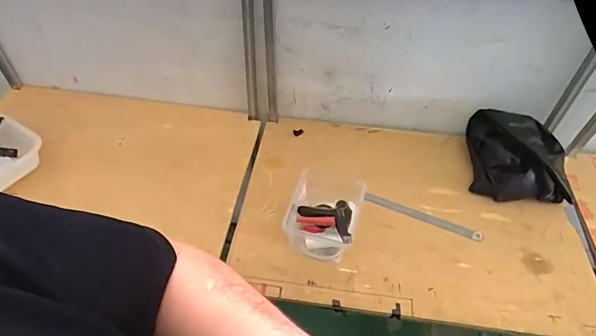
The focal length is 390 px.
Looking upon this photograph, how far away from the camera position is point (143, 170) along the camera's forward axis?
111.5 centimetres

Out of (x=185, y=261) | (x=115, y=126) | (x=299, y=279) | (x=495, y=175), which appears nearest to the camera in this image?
(x=185, y=261)

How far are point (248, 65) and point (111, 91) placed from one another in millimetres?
527

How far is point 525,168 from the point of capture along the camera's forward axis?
39.82 inches

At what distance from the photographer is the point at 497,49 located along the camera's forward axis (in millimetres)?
1059

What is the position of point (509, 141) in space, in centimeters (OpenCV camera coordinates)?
(55.3, -6.8, 101.6)

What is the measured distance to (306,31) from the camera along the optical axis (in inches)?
42.02

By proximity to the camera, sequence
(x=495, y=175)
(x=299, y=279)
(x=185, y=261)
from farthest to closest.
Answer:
(x=495, y=175) > (x=299, y=279) > (x=185, y=261)

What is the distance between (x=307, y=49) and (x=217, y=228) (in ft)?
1.836

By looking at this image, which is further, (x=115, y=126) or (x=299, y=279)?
(x=115, y=126)

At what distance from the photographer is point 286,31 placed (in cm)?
107.2

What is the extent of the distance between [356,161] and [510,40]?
52.2 centimetres

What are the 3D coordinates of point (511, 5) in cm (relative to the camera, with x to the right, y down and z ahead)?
(52.6, -40.1, 95.9)

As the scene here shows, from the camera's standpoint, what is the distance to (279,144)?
120.3 cm

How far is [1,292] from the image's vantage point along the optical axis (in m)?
0.193

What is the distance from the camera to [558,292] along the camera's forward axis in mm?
898

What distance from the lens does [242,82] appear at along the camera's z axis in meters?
1.338

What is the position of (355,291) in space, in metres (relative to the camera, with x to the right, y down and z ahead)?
(0.132, 0.282, 0.890)

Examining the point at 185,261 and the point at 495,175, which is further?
the point at 495,175

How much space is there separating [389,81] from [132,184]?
0.815 metres

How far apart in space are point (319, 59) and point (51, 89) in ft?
2.812

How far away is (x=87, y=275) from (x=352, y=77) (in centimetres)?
102.4
